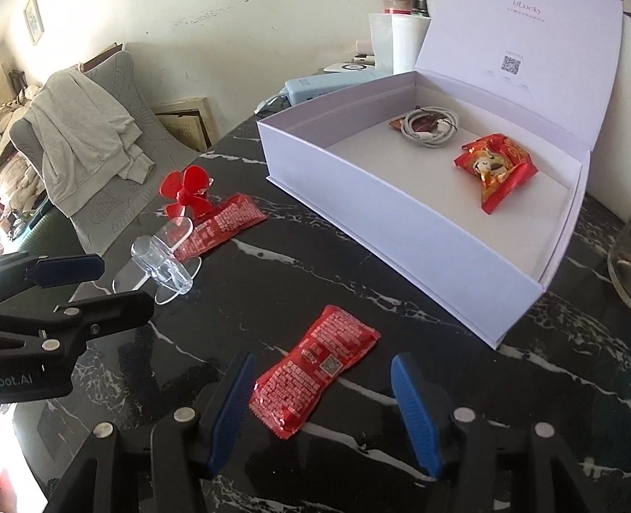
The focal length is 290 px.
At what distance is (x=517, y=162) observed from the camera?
0.688 feet

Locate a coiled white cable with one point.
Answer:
(431, 130)

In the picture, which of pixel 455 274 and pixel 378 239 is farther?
pixel 378 239

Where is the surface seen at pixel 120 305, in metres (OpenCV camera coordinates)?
(-0.093, 0.021, 0.115)

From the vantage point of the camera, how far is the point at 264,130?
8.22 inches

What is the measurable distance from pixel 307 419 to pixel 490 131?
326 millimetres

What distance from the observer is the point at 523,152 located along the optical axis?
21.4cm

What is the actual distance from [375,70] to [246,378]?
44.9 centimetres

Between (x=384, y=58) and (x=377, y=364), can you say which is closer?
(x=377, y=364)

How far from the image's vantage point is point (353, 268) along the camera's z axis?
0.607 ft

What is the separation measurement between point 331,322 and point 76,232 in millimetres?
828

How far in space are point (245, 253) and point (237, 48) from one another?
0.67 metres

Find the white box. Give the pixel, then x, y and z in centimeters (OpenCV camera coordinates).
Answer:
[400,232], at (4.7, -1.4, 15.7)

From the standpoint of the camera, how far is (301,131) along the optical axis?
0.24m

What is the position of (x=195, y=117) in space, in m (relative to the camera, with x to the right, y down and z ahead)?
(-0.381, -0.450, 0.800)

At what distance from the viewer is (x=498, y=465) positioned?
0.06 metres

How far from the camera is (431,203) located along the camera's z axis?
0.699ft

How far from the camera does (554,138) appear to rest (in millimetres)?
201
